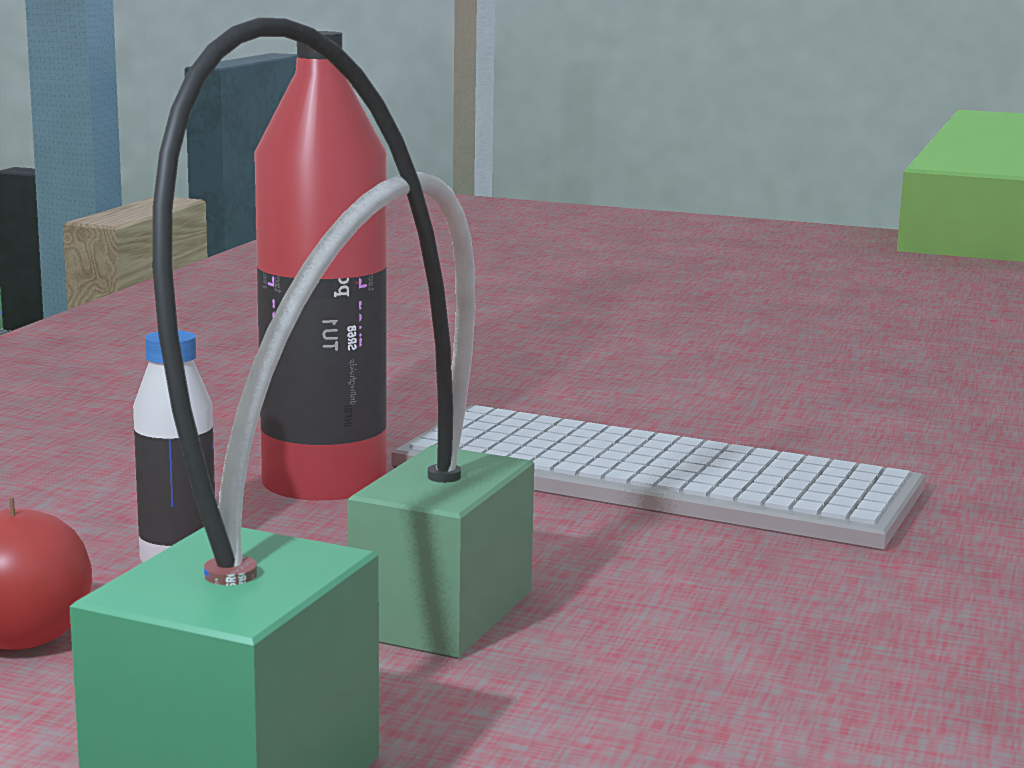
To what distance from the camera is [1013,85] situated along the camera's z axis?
3.73 metres

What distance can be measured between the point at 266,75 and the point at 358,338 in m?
3.24

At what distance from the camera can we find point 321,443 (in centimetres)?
114.4

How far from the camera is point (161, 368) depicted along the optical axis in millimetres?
1009

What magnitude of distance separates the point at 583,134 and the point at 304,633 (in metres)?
3.71

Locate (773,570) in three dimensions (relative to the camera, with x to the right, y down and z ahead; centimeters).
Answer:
(16.3, 11.6, 105.1)

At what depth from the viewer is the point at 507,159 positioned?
14.737 feet

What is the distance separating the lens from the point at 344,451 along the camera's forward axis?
1.15 meters

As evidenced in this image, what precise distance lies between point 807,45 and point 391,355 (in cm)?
268.3

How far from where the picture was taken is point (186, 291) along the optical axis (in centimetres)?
175.3

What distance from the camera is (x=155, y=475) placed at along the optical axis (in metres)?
1.02

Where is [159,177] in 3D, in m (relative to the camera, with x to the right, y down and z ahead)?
(-0.151, -0.089, 0.724)

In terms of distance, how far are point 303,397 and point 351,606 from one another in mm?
391

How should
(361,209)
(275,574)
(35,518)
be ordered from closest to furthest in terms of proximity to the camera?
1. (275,574)
2. (361,209)
3. (35,518)

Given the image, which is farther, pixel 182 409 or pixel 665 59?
pixel 665 59

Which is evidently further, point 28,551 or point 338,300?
point 338,300

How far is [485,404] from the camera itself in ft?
4.54
